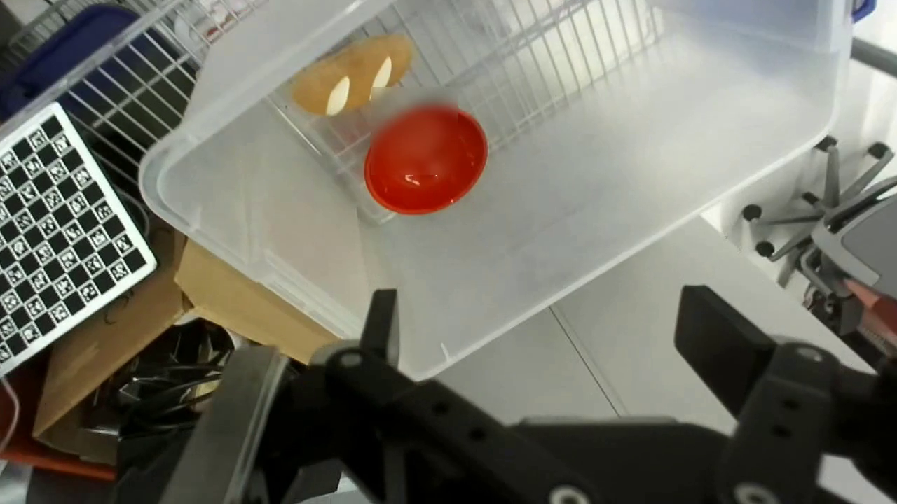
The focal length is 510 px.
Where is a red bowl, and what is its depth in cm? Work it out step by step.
Location: (426, 160)
Opposite edges: (365, 180), (485, 136)
Apparent size = sqrt((485 - 365)**2 + (180 - 136)**2) = 128 px
Physical size ~ 15.9 cm
Distance from the camera = focal length * physical size / apparent size = 510 * 15.9 / 128 = 63.4 cm
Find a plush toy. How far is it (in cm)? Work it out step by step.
Location: (354, 73)
Opposite edges: (298, 106), (412, 44)
Apparent size = sqrt((412 - 298)**2 + (106 - 44)**2) = 130 px
Physical size ~ 13.9 cm
Distance from the camera = focal length * physical size / apparent size = 510 * 13.9 / 130 = 54.5 cm
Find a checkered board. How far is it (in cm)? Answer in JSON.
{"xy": [63, 232], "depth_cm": 51.4}
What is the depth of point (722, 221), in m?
2.09
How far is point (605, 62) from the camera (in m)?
0.68
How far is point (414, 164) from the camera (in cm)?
67.9
